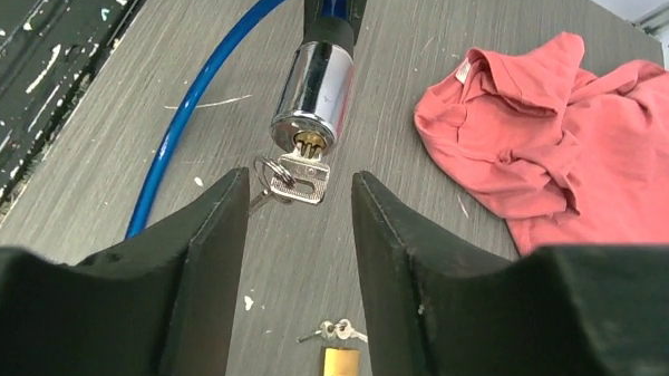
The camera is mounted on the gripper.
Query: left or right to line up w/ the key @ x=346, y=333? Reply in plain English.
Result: Compared with the jaws, the key @ x=346, y=333 is off to the right.
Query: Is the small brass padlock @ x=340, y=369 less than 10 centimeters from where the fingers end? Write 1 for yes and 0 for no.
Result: 0
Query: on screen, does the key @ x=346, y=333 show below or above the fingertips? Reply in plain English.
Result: In the shot, the key @ x=346, y=333 is below the fingertips.
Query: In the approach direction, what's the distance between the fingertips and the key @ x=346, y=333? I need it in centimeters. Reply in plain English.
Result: The forward offset of the key @ x=346, y=333 from the gripper's fingertips along the gripper's axis is 2 centimeters.
